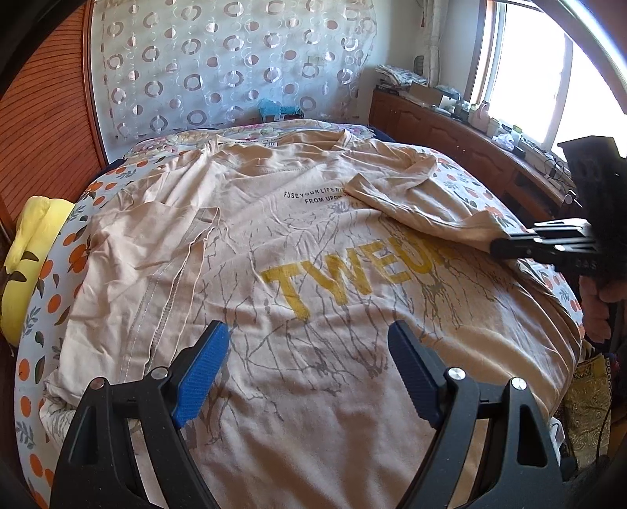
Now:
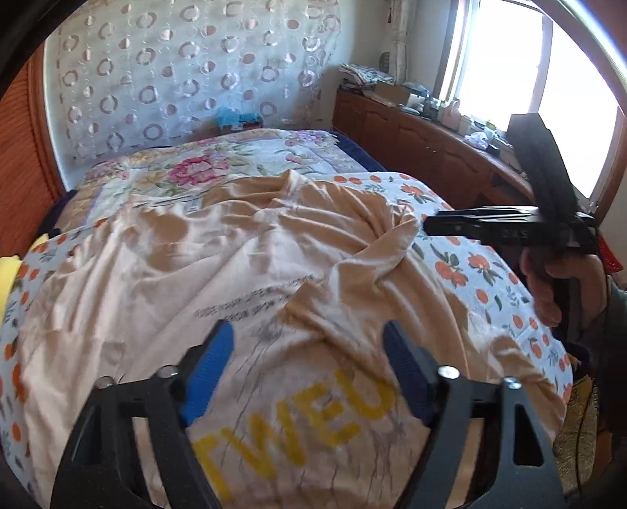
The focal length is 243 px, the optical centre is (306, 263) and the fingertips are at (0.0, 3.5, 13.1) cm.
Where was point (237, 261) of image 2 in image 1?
[312, 173]
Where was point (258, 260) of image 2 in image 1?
[328, 174]
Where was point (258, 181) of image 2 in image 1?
[321, 133]
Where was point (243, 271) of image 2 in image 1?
[317, 178]
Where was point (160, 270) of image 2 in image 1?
[248, 175]
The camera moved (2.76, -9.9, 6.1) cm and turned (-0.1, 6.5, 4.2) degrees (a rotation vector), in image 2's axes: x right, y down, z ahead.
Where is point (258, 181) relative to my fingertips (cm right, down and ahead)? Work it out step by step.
Match in image 1: (321, 133)
Lens distortion: too large to triangulate
Depth ≈ 26.3 cm
Right of the camera ≈ -5.5 cm
Down from the camera ≈ -9.5 cm
From the fingertips = (right, down, depth) - fingertips = (-5.5, -9.5, 26.3) - (0.0, 3.5, 13.1) = (-5.5, -13.0, 13.2) cm
Between the fingers? no
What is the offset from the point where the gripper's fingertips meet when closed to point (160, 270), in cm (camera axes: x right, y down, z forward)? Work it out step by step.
Match in image 1: (248, 175)
Lens distortion: too large to triangulate
Depth ≈ 18.0 cm
Right of the camera ≈ -12.5 cm
Down from the camera ≈ 0.6 cm
From the fingertips = (right, down, depth) - fingertips = (-12.5, 0.6, 18.0) - (0.0, 3.5, 13.1) = (-12.5, -2.9, 4.9) cm
Between the fingers? no
